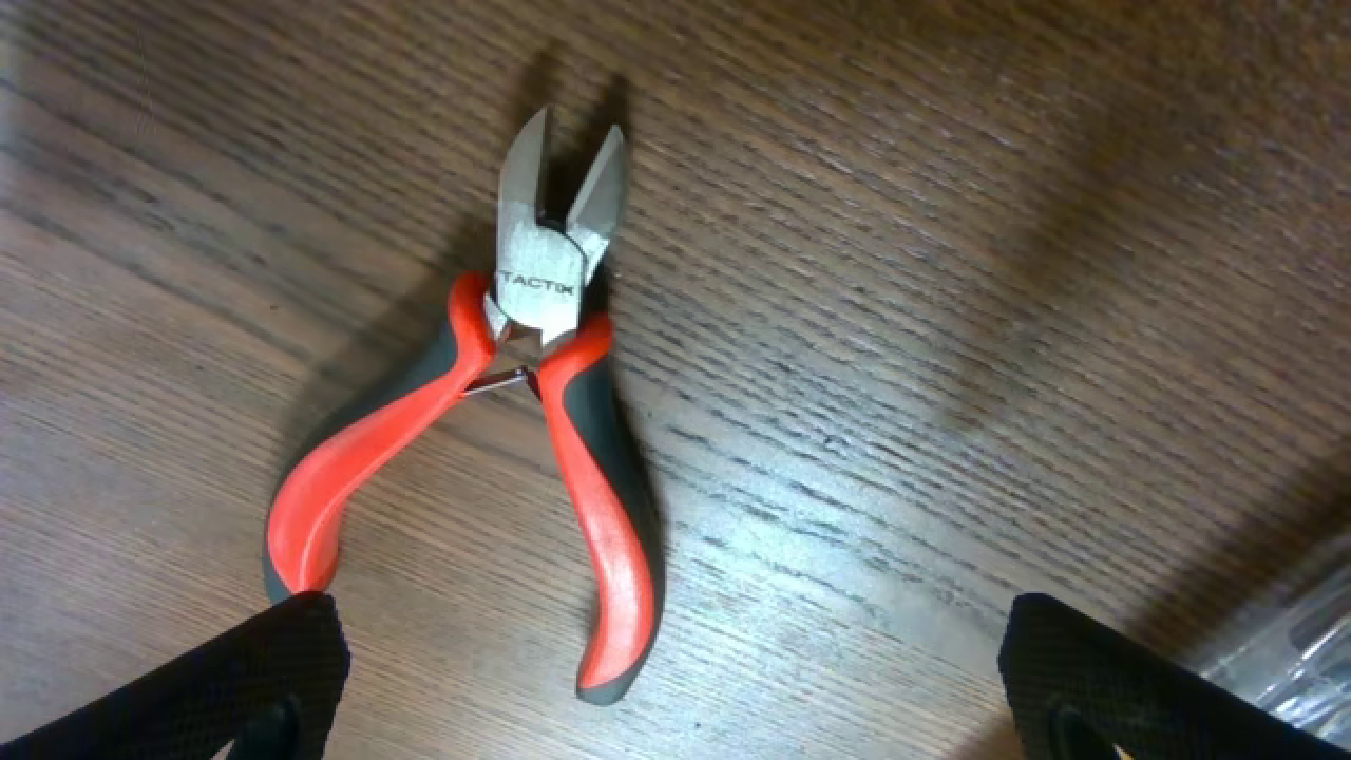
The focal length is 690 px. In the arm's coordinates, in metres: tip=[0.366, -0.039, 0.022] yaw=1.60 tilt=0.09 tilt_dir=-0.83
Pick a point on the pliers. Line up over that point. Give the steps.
Pliers: pixel (552, 254)
Going straight down, the gripper lands at: (682, 488)
Error right in the picture ≈ -0.018 m
Error up in the picture ≈ 0.047 m
Picture right, in the arm's axes = (cos(yaw), sin(yaw)) = (cos(1.60), sin(1.60)) = (-0.029, 1.000)
Picture up, in the arm's axes = (-sin(yaw), cos(yaw)) = (-1.000, -0.029)
Move = error right × picture right + error up × picture up = -0.018 × (-0.029, 1.000) + 0.047 × (-1.000, -0.029) = (-0.046, -0.019) m
New position = tip + move = (0.366, -0.039) + (-0.046, -0.019) = (0.320, -0.058) m
Length of the move = √((-0.046)² + (-0.019)²) = 0.050 m
Lined up to begin with (within 0.02 m)? 0.050 ≥ 0.02, so no
